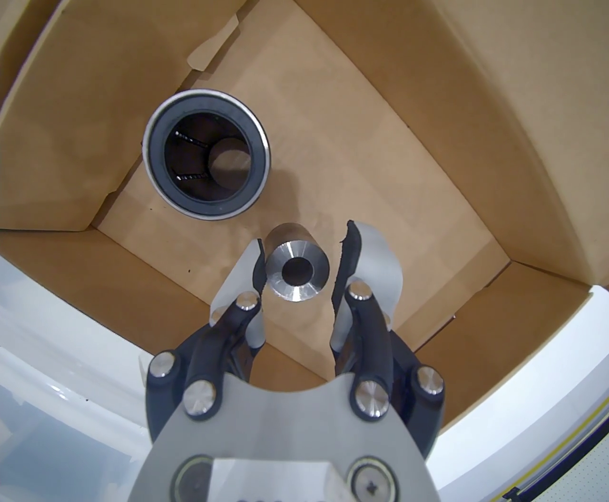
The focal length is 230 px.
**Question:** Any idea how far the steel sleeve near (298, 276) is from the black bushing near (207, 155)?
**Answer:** 10 centimeters

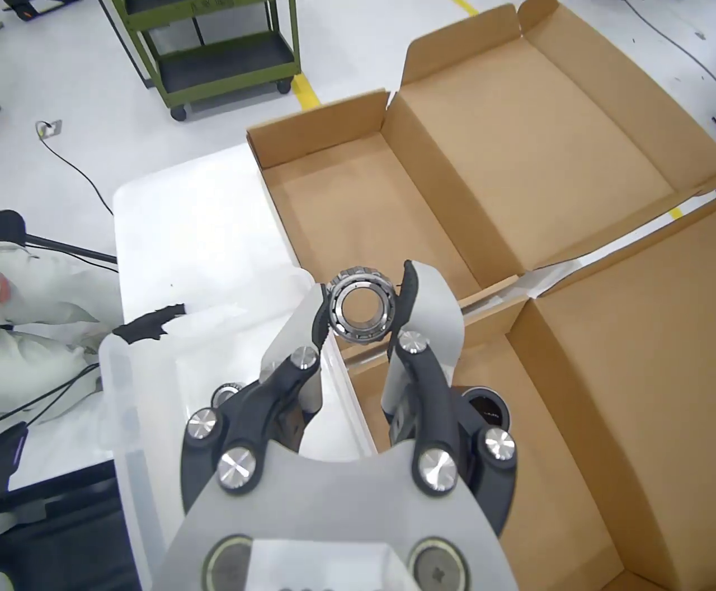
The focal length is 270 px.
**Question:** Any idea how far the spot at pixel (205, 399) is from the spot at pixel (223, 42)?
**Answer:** 173 centimeters

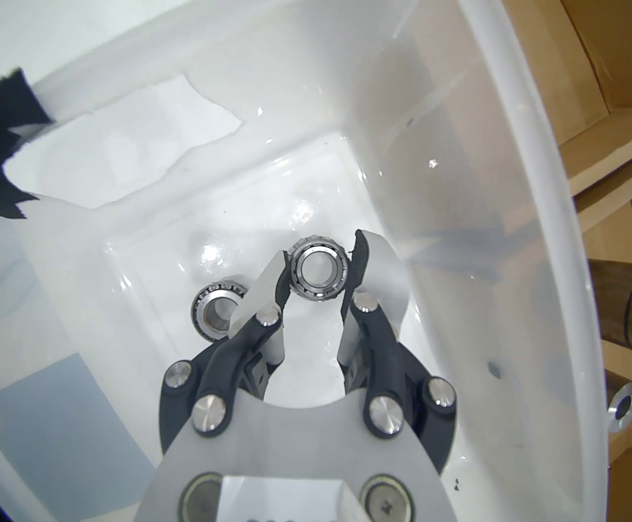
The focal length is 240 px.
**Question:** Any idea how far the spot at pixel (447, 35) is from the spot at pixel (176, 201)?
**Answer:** 15 centimeters

